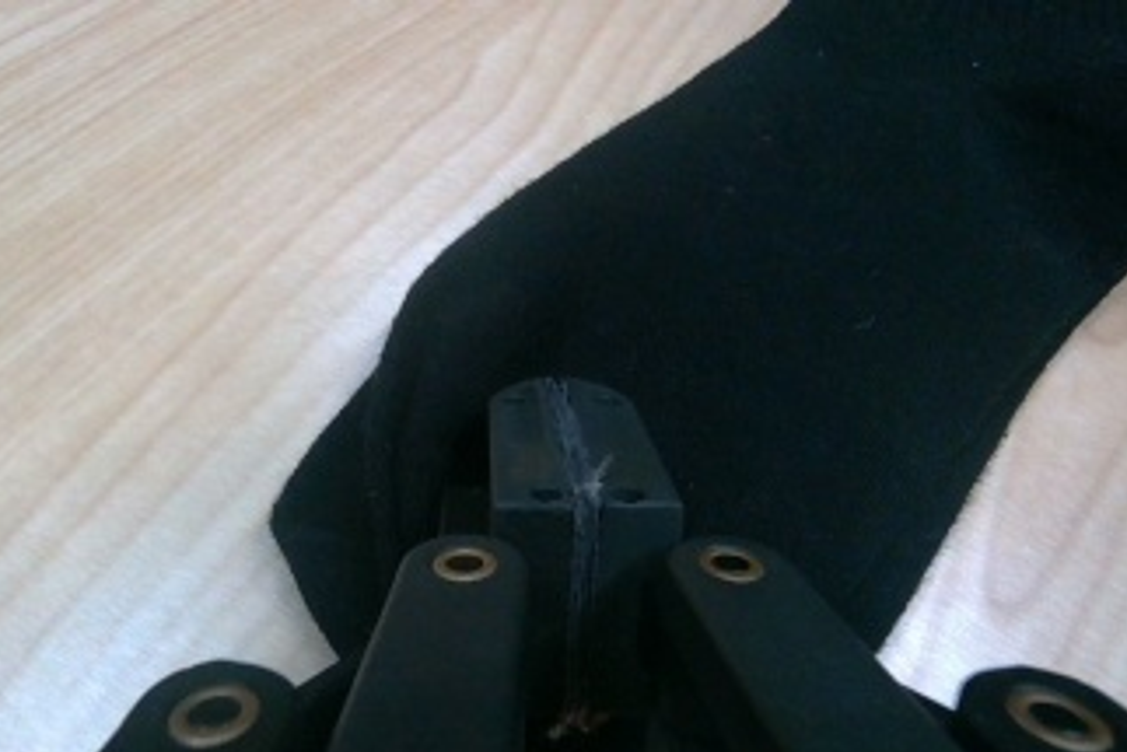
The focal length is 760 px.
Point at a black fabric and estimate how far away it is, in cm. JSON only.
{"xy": [813, 260], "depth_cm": 12.6}
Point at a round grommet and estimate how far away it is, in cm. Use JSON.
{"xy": [218, 711], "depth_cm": 6.0}
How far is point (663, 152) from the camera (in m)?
0.144
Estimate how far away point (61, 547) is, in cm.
10.9
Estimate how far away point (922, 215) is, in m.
0.134
